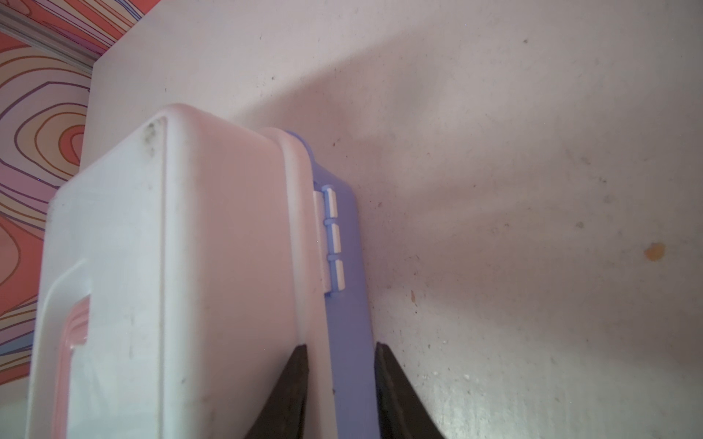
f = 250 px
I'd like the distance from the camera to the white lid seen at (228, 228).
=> 3 inches
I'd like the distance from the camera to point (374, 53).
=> 8 inches
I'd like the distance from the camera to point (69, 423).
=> 5 inches
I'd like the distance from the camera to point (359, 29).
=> 8 inches
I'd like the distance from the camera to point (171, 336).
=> 3 inches
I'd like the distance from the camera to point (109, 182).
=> 4 inches
